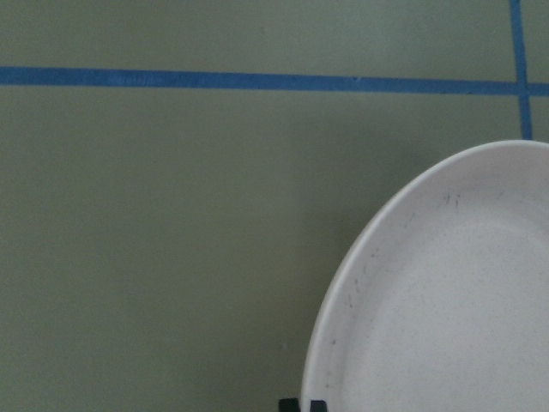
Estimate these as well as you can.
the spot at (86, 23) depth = 222 millimeters
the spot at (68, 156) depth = 216 millimeters
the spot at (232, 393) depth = 227 millimeters
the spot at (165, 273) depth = 223 millimeters
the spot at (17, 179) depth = 209 millimeters
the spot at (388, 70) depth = 265 millimeters
